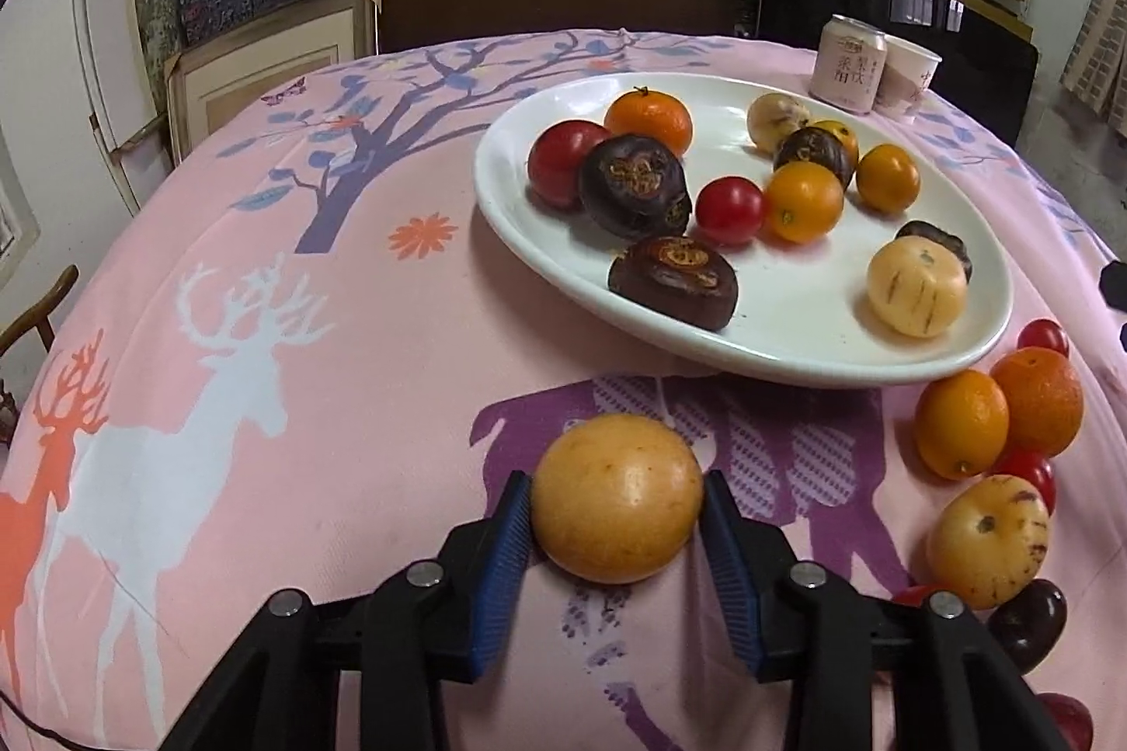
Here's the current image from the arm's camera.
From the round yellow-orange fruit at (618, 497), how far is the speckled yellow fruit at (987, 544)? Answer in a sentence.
Between the round yellow-orange fruit at (618, 497) and the speckled yellow fruit at (987, 544), the distance is 10 centimetres.

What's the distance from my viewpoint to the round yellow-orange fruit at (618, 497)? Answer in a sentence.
The estimated depth of the round yellow-orange fruit at (618, 497) from the camera is 10 centimetres.

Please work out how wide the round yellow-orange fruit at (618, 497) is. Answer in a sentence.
The round yellow-orange fruit at (618, 497) is approximately 4 centimetres in width.

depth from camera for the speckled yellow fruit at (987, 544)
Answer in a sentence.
Seen from the camera, the speckled yellow fruit at (987, 544) lies at a depth of 9 centimetres.

